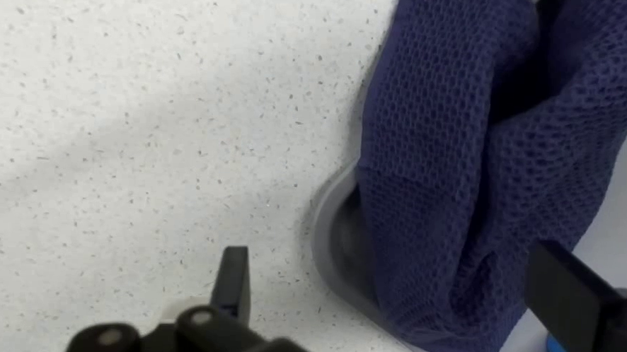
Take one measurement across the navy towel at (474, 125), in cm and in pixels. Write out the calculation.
Actual size ≈ 12.7 cm
Edges: (368, 93), (611, 168)
Size in pixels = √((611 - 368)² + (168 - 93)²) = 254 px
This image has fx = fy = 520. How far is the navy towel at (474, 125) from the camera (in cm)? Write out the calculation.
Distance = focal length × actual size / size in pixels = 520 × 12.7 / 254 = 26.0 cm
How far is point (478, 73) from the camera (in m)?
0.229
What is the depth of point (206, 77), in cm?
28.4
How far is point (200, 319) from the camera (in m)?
0.112
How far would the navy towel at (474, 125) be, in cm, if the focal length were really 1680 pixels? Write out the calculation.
Distance = focal length × actual size / size in pixels = 1680 × 12.7 / 254 = 84.0 cm
